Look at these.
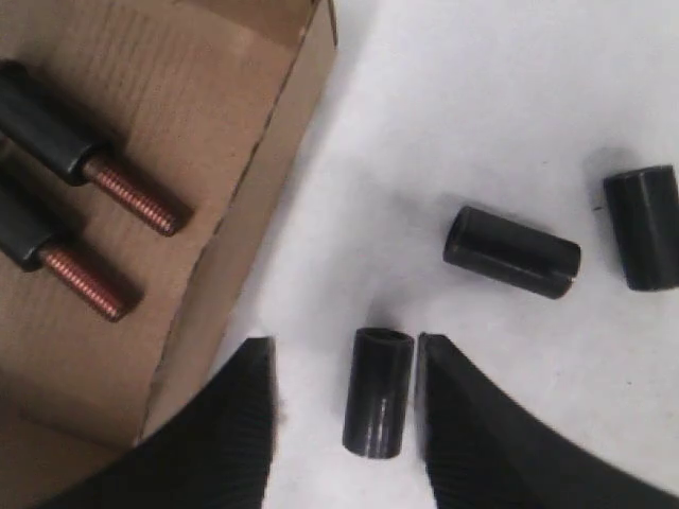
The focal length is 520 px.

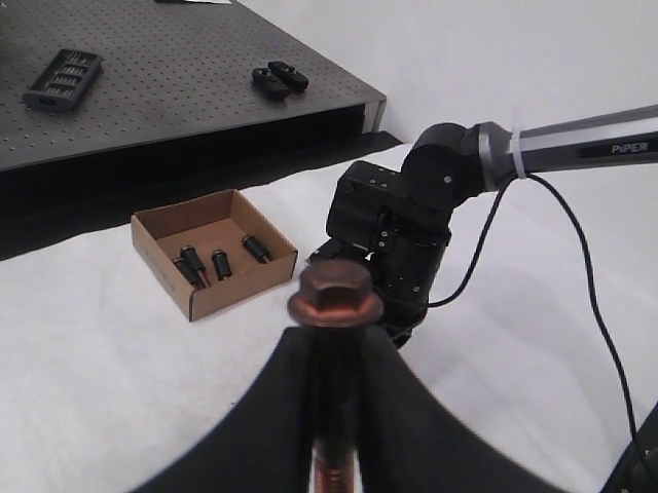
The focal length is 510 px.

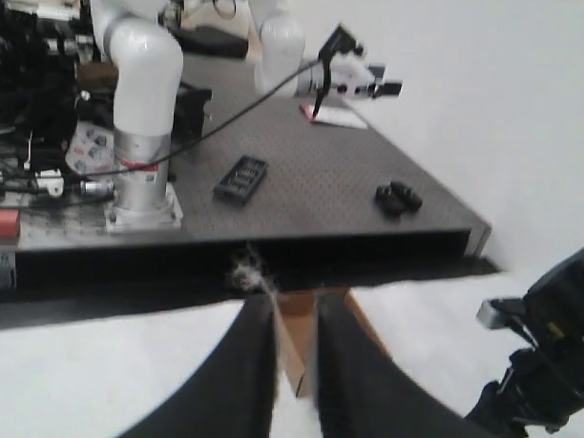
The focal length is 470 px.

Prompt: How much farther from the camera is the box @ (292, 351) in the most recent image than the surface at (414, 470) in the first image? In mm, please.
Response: 531

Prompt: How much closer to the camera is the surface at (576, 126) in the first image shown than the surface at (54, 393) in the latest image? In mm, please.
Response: 455

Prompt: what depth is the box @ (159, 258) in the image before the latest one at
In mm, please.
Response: 601

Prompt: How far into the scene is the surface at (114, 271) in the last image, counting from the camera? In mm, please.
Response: 814

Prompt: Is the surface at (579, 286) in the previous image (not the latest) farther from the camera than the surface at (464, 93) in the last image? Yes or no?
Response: no

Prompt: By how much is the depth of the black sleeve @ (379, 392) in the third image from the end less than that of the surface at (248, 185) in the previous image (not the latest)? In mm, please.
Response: 680

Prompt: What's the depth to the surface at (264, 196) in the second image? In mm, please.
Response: 806

